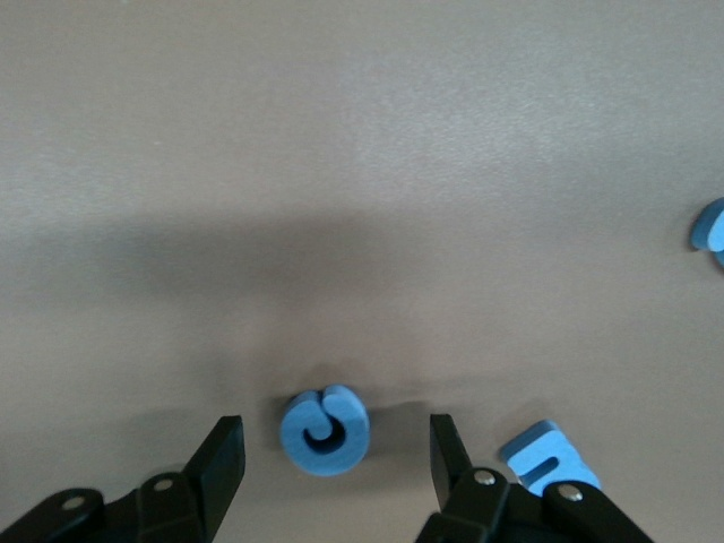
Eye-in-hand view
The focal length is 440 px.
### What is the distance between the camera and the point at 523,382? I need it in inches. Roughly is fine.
about 6in

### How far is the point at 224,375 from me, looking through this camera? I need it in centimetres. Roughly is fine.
about 16cm

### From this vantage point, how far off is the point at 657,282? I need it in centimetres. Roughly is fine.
about 16cm

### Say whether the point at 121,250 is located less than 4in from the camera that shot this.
no

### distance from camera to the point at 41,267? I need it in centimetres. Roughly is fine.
about 15cm

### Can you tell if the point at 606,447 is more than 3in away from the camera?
yes

